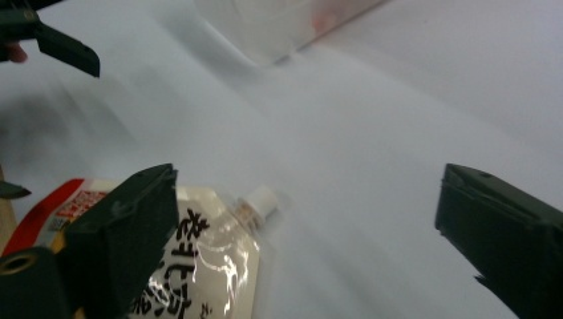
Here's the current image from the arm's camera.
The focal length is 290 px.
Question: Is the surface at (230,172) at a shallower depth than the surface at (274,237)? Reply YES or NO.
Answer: NO.

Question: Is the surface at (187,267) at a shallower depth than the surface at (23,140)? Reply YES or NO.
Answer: YES.

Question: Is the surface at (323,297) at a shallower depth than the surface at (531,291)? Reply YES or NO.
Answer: NO.

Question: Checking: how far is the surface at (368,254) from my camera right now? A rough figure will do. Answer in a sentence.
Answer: The depth is 17 centimetres.

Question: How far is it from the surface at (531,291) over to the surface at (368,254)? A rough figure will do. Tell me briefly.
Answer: About 11 centimetres.

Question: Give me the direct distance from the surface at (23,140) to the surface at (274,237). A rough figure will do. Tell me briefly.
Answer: Estimated: 24 centimetres.

